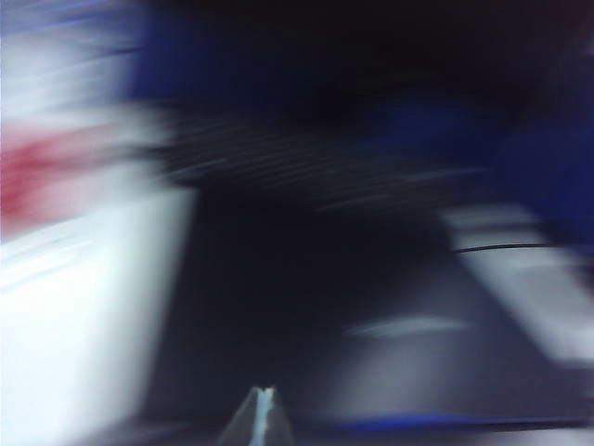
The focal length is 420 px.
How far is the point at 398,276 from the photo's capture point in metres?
0.376

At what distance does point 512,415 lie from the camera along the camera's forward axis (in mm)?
273

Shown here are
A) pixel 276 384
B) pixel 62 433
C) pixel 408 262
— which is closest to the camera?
pixel 62 433

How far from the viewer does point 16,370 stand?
0.197 meters

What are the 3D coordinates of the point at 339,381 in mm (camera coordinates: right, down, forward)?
(20, 92, 246)

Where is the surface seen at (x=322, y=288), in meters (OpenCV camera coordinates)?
(0.013, 0.049, 0.320)

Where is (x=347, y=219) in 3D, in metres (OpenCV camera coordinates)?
(0.045, -0.005, 0.443)

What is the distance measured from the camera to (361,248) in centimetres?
39.9

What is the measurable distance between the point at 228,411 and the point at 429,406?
124 mm

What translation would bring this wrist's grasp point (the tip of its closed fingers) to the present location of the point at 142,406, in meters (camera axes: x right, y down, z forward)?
(-0.064, 0.045, 0.097)

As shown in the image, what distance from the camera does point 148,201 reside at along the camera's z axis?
0.349 metres

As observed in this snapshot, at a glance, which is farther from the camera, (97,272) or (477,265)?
(477,265)

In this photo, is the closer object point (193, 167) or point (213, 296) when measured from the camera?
point (213, 296)

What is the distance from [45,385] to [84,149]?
262mm

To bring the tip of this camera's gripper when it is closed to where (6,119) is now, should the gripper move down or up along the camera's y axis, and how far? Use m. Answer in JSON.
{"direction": "up", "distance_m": 0.139}

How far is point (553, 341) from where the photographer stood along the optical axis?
37.7 cm

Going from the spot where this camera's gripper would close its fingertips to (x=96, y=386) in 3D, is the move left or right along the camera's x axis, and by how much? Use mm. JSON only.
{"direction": "left", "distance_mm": 90}

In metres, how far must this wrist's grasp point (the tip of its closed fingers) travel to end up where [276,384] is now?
0.142

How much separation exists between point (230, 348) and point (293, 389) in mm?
42

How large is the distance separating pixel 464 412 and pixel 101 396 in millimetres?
206

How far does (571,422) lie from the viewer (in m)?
0.289

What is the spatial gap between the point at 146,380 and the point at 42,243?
130 millimetres

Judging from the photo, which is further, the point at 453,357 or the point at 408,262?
the point at 408,262

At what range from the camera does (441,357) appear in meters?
0.299

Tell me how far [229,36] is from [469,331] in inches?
14.50

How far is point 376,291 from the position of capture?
1.126 feet

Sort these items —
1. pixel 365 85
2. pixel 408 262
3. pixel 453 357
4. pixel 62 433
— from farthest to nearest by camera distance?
pixel 365 85
pixel 408 262
pixel 453 357
pixel 62 433
